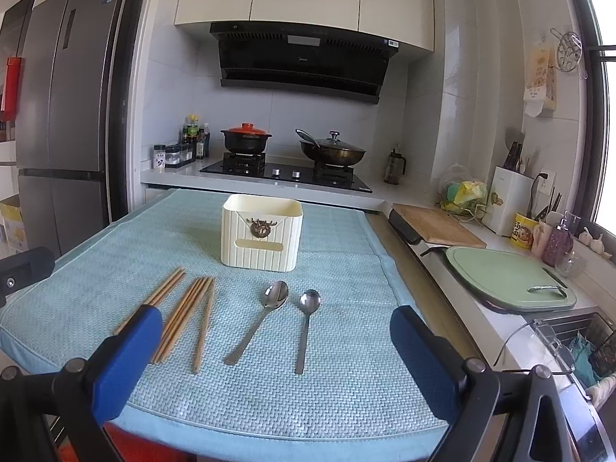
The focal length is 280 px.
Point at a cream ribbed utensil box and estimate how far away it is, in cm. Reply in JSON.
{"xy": [260, 228], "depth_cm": 54.5}
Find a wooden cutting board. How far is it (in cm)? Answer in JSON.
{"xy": [435, 226], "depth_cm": 72.2}
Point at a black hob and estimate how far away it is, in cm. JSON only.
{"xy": [243, 165], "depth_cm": 130.0}
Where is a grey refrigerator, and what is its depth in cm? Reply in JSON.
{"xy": [60, 121], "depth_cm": 99.8}
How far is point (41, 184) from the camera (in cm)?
112.9
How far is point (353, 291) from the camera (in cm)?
53.4
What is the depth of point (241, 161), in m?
1.307
